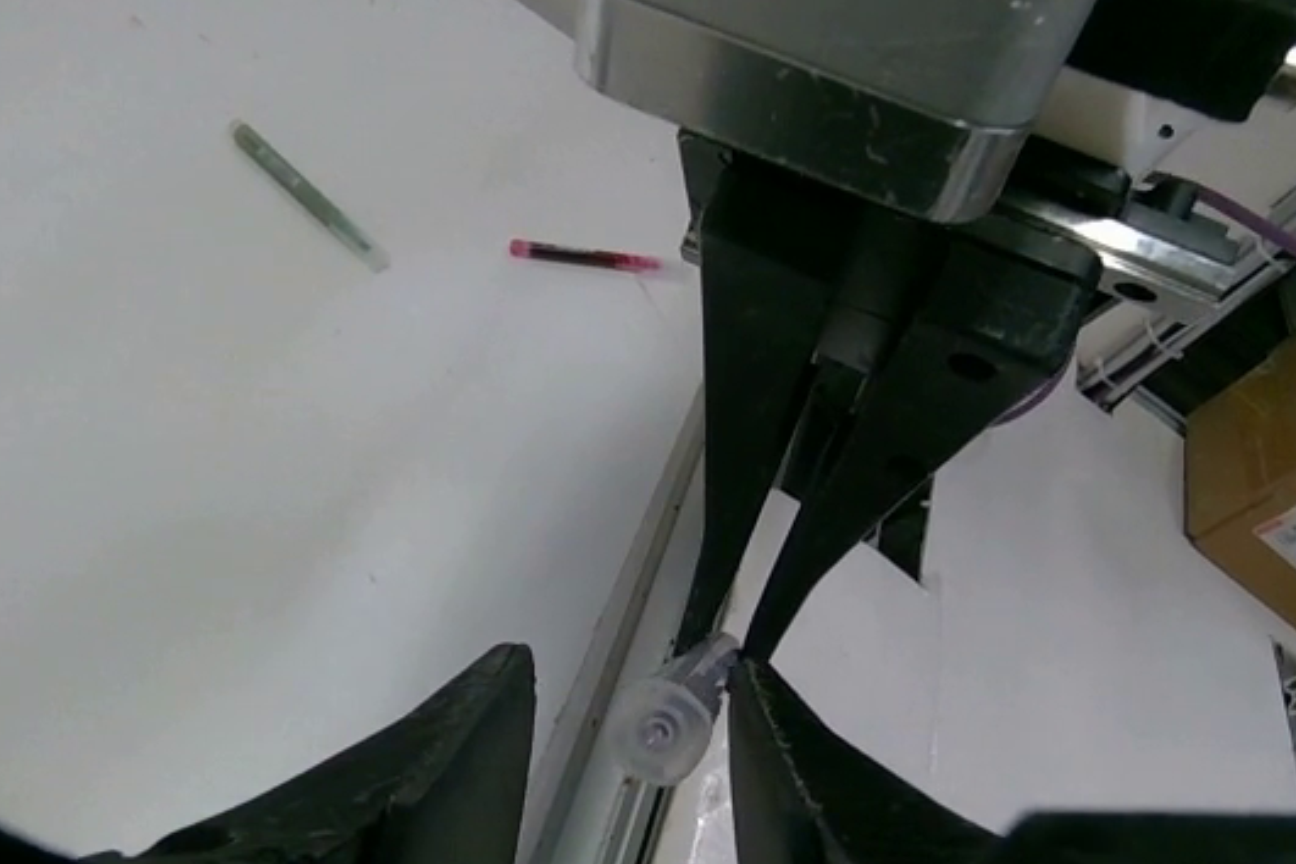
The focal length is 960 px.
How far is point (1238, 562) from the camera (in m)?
0.851
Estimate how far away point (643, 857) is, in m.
0.449
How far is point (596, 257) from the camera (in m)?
0.649
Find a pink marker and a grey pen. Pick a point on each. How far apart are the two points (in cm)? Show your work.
Pink marker: at (543, 252), depth: about 62.6 cm
Grey pen: at (242, 133), depth: about 54.7 cm
Difference in the image plane: about 16.9 cm
Depth difference = 62.6 - 54.7 = 7.9 cm
Straight-line distance = sqrt(difference in the image plane^2 + depth difference^2) = sqrt(16.9^2 + 7.9^2) = 18.7 cm
